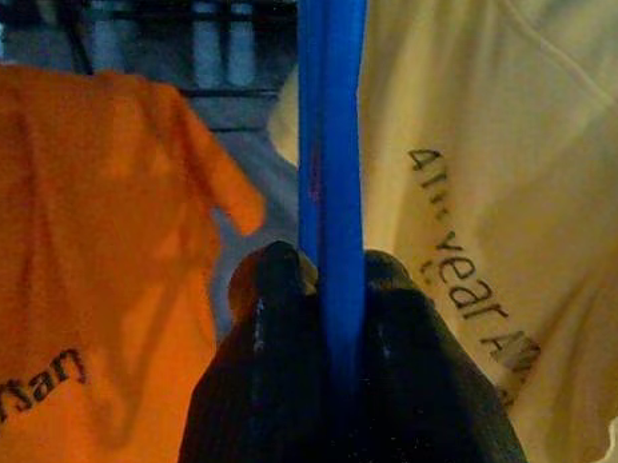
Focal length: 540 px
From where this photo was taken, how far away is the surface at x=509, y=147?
25.8 cm
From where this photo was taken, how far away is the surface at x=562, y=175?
24.2 cm
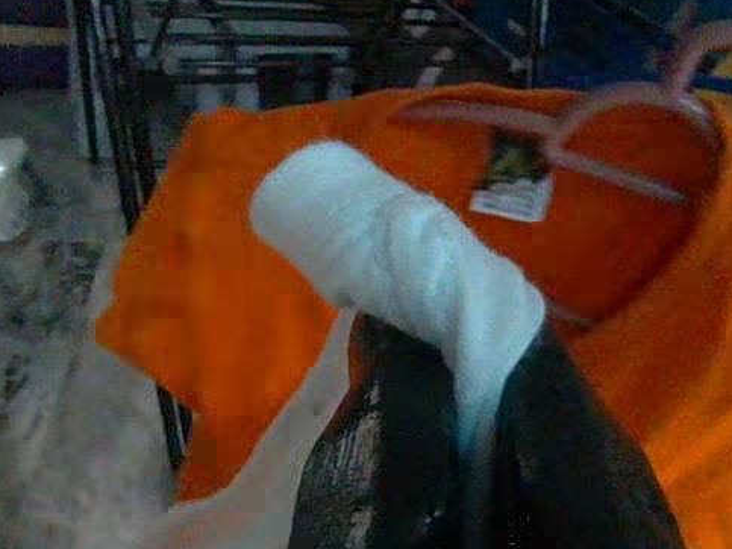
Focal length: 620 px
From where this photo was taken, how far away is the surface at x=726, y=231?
20.4 cm
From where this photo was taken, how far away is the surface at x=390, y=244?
7.4 cm
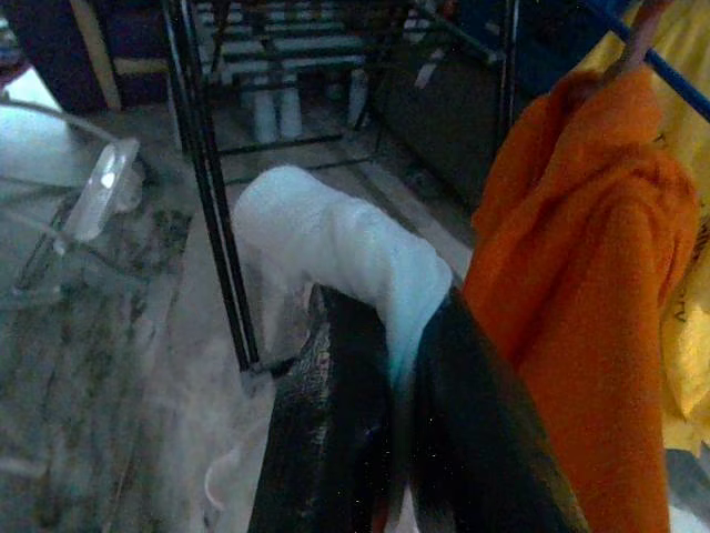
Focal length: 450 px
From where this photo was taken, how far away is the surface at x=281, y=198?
8.5 cm
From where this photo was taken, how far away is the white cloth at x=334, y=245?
7.4 cm
